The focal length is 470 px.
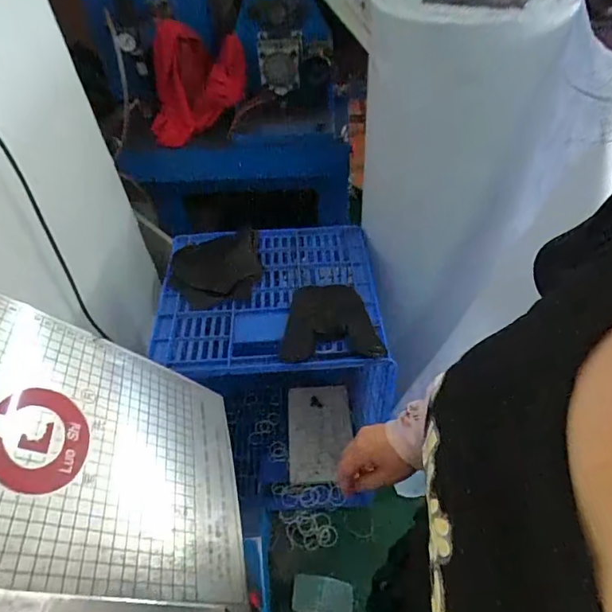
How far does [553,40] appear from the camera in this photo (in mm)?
682

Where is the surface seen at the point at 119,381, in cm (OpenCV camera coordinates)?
(-17.0, 6.9, 43.2)

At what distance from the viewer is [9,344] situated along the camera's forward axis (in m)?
0.37

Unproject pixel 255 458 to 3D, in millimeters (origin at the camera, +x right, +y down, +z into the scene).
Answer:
(-142, 423, 1321)

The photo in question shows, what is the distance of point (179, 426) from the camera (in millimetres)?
454

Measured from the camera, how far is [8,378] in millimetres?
357

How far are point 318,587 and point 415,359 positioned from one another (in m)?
0.57

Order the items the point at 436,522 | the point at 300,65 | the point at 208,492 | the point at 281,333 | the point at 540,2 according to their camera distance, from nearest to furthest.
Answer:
1. the point at 436,522
2. the point at 208,492
3. the point at 540,2
4. the point at 281,333
5. the point at 300,65

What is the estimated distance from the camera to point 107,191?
44.90 inches

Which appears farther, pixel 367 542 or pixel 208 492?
pixel 367 542

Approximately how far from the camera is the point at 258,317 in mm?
900

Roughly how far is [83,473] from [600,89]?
2.535 ft

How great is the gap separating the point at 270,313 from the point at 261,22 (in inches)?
20.26

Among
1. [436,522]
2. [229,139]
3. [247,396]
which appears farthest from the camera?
[247,396]

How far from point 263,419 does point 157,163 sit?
0.79 m

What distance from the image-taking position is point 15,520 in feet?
1.01

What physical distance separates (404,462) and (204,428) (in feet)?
0.74

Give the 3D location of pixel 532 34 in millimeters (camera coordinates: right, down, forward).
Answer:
(324, -389, 673)

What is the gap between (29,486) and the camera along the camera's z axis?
12.81 inches

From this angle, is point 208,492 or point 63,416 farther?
point 208,492

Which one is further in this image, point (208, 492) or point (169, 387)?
point (169, 387)

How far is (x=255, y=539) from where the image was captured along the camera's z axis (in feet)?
3.36

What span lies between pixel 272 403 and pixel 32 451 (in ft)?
3.56
